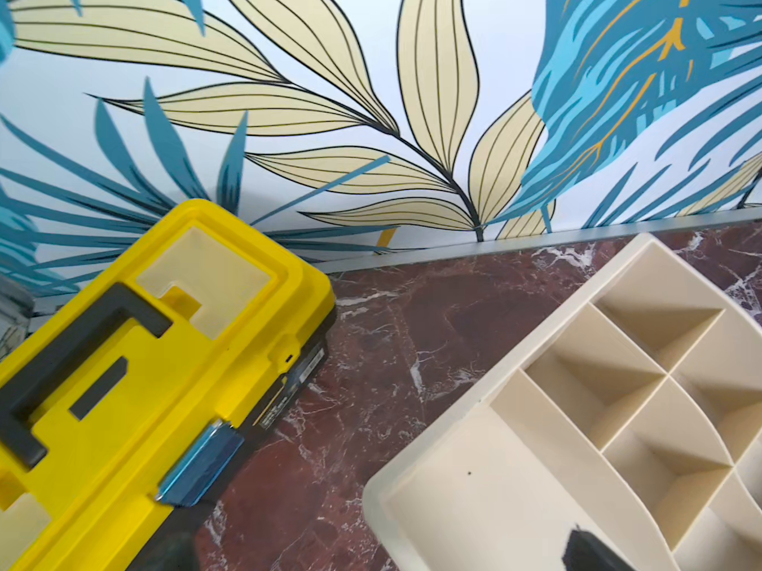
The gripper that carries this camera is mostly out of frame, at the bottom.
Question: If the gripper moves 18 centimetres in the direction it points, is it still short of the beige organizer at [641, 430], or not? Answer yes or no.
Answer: no

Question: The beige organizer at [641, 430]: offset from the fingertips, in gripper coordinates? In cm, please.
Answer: right by 14.6 centimetres / down by 5.2 centimetres / forward by 10.3 centimetres

